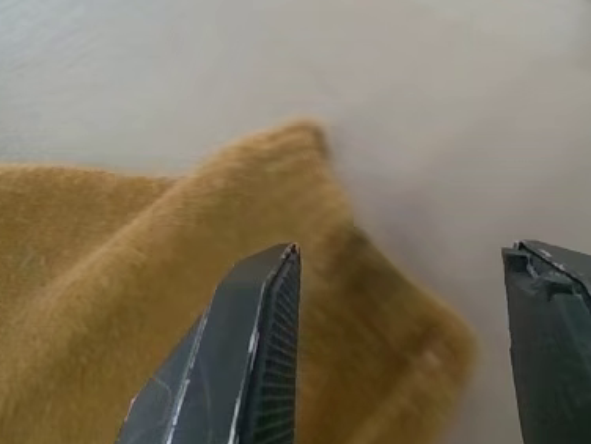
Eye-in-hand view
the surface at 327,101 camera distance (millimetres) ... 172
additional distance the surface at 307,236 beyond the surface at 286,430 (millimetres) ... 41
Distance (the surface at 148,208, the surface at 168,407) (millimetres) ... 81
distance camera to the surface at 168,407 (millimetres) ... 65
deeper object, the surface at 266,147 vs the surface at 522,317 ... surface at 266,147
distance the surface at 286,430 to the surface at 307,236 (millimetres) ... 47
